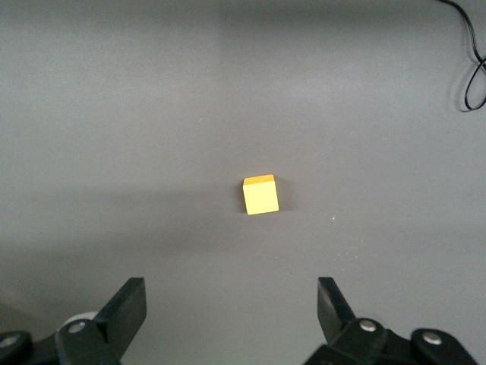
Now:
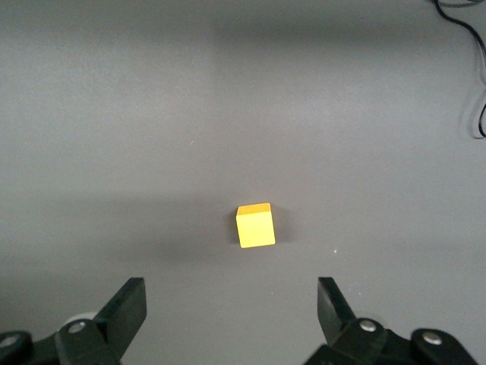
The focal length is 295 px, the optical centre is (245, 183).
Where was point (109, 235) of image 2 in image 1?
[126, 207]
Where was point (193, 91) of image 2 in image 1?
[201, 71]
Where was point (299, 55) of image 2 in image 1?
[299, 35]
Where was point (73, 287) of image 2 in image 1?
[94, 255]
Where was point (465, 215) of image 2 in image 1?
[452, 183]
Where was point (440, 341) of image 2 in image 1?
on the gripper
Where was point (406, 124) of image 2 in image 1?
[398, 99]
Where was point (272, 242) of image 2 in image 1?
[276, 209]
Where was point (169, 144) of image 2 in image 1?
[180, 122]
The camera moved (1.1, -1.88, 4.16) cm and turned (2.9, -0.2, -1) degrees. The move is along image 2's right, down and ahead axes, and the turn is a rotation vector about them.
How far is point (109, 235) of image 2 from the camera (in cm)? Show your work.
Match in image 1: (126, 207)
Lens distortion: small
With the camera's turn undone = (126, 207) rotated by (-2.9, 0.2, 1) degrees = (126, 220)
Disparity in x = 126 - 109 = 17 px
Pixels from centre = 126 - 245 = -119 px
Depth = (focal length * move right - pixels from centre * move ahead) / disparity = (295 * 1.1 - (-119) * 4.16) / 17 = (324.5 - (-495.04)) / 17 = 819.54 / 17 = 48.2 cm
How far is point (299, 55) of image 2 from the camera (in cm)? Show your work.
Match in image 1: (299, 35)
Lens distortion: small
With the camera's turn undone = (299, 35) rotated by (-2.9, 0.2, 1) degrees = (301, 54)
Disparity in x = 301 - 299 = 2 px, too small to triangulate
Depth ≈ 41.9 cm
